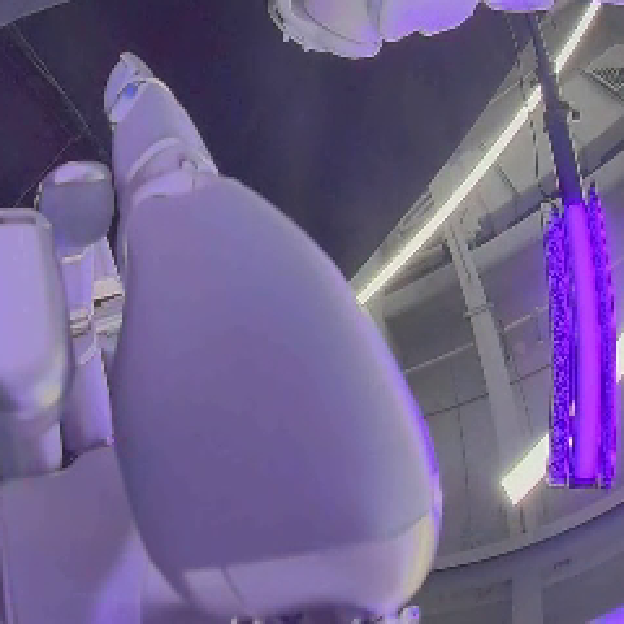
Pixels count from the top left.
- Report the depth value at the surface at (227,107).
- Roughly 95.4 cm.
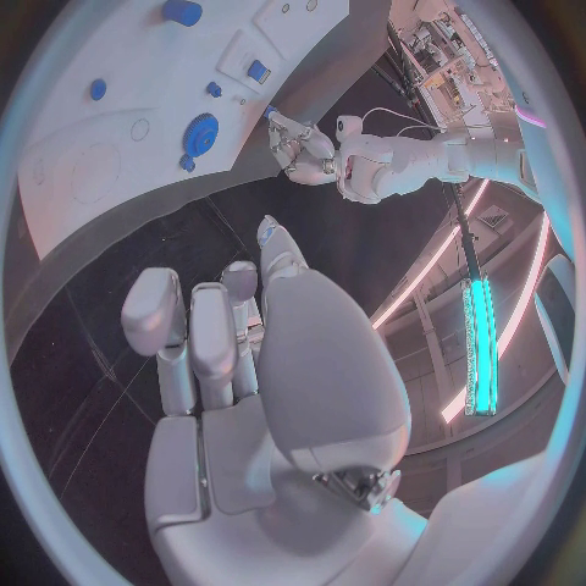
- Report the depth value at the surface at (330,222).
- Roughly 100.5 cm.
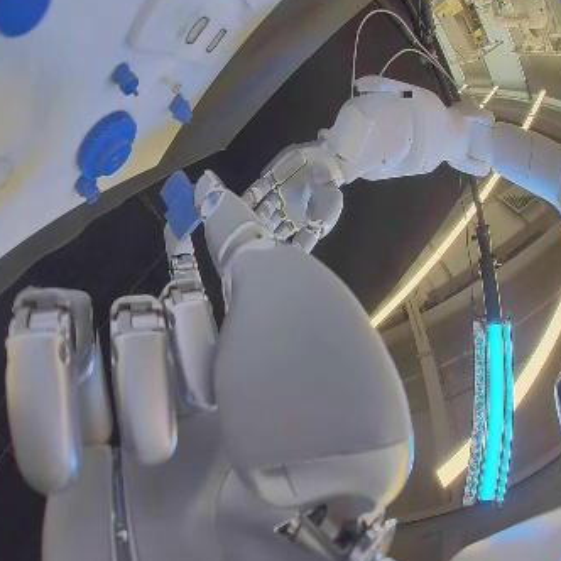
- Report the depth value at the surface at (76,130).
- Roughly 10.9 cm.
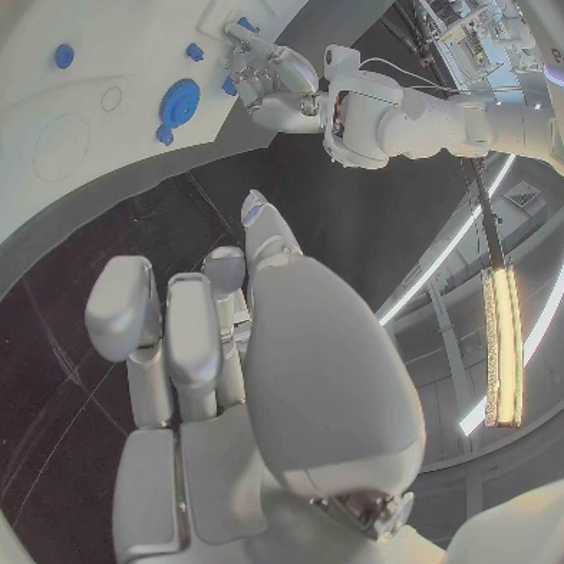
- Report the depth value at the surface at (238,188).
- Roughly 93.5 cm.
